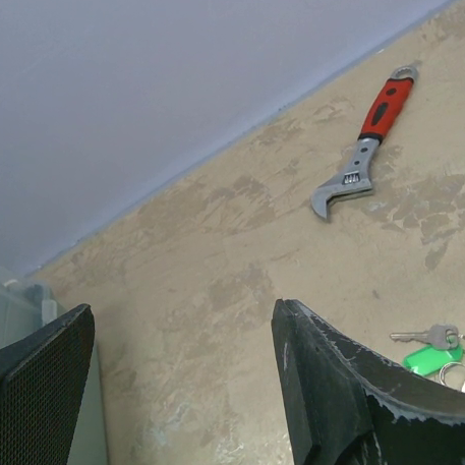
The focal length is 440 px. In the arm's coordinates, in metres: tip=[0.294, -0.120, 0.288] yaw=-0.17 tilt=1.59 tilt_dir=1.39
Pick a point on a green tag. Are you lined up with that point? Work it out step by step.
Green tag: at (426, 360)
Going straight down, the gripper lands: below the image
Offset right in the image ≈ 0.071 m
Offset up in the image ≈ 0.084 m
Image right, in the arm's axes = (cos(yaw), sin(yaw)) = (cos(-0.17), sin(-0.17)) = (0.986, -0.169)
Image up, in the arm's axes = (-sin(yaw), cos(yaw)) = (0.169, 0.986)
Move = offset right × image right + offset up × image up = 0.071 × (0.986, -0.169) + 0.084 × (0.169, 0.986) = (0.084, 0.071) m
Goal = tip + move = (0.294, -0.120) + (0.084, 0.071) = (0.378, -0.049) m
Distance to move = √(0.084² + 0.071²) = 0.110 m
Lined up (within 0.02 m)? 0.110 ≥ 0.02, so no
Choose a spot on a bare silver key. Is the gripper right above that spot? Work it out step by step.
Bare silver key: at (442, 335)
Going straight down, the gripper lands: below the image
Offset right in the image ≈ 0.089 m
Offset up in the image ≈ 0.104 m
Image right, in the arm's axes = (cos(yaw), sin(yaw)) = (cos(-0.17), sin(-0.17)) = (0.986, -0.169)
Image up, in the arm's axes = (-sin(yaw), cos(yaw)) = (0.169, 0.986)
Move = offset right × image right + offset up × image up = 0.089 × (0.986, -0.169) + 0.104 × (0.169, 0.986) = (0.105, 0.088) m
Goal = tip + move = (0.294, -0.120) + (0.105, 0.088) = (0.399, -0.032) m
Distance to move = √(0.105² + 0.088²) = 0.137 m
Lined up (within 0.02 m)? 0.137 ≥ 0.02, so no
